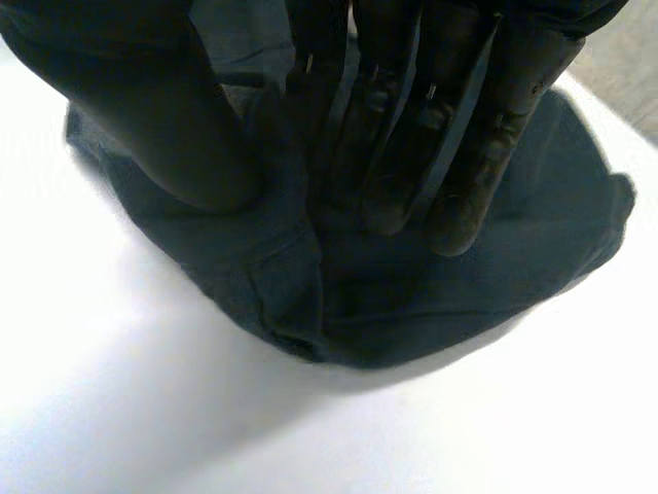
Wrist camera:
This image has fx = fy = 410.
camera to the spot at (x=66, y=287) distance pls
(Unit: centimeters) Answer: 21.3 centimeters
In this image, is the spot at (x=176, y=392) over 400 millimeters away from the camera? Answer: no
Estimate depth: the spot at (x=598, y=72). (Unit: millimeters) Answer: 644 millimeters
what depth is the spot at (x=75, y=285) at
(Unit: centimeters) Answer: 21.5 centimeters
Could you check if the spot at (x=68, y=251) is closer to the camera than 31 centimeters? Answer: yes
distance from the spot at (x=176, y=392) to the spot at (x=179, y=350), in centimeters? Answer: 2.1 centimeters
